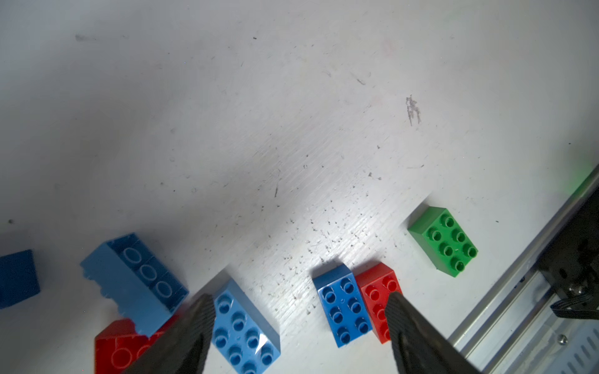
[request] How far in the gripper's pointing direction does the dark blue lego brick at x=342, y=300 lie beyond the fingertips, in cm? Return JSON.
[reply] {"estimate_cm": 4.5}
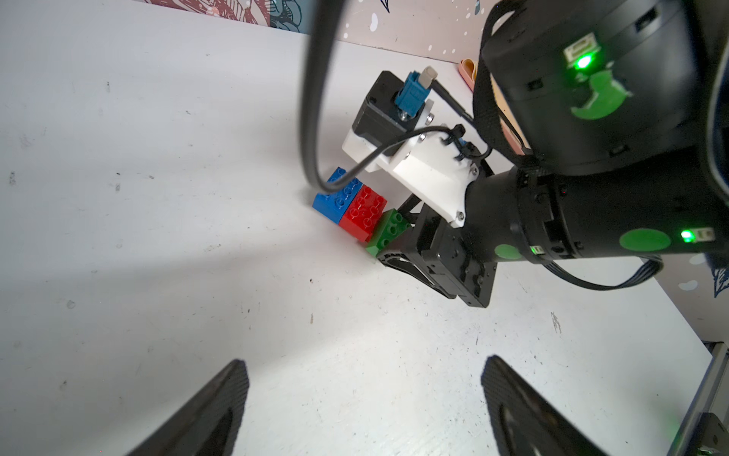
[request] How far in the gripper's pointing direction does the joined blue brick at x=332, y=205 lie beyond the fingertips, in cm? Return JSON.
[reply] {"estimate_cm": 18.7}
